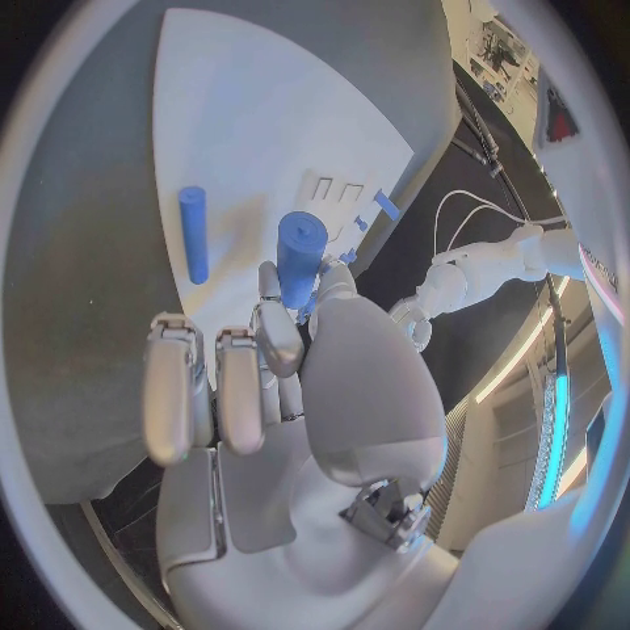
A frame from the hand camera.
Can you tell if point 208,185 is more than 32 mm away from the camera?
Yes.
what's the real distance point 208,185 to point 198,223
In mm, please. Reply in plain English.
That's roughly 20 mm.
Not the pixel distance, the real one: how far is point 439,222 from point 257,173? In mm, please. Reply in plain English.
741 mm or so.
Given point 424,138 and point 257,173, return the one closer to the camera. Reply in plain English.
Point 257,173 sits closer.
